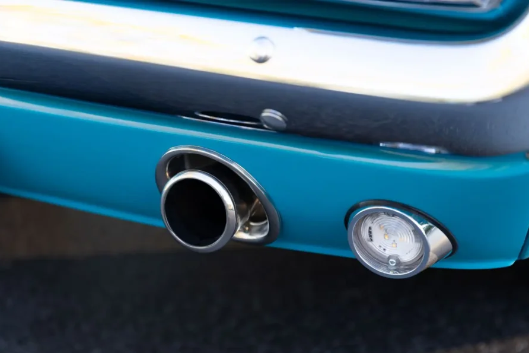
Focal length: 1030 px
- Ignore everything else; how wide is the exhaust tip chrome flange near [212, 200]?
- 9.5 centimeters
- Please tell me the depth of the rear backup lamp as seen from the camera.
- 93.8 centimeters
- Give me a length estimate for the exhaust tip chrome flange near [212, 200].
- 13.5 centimeters
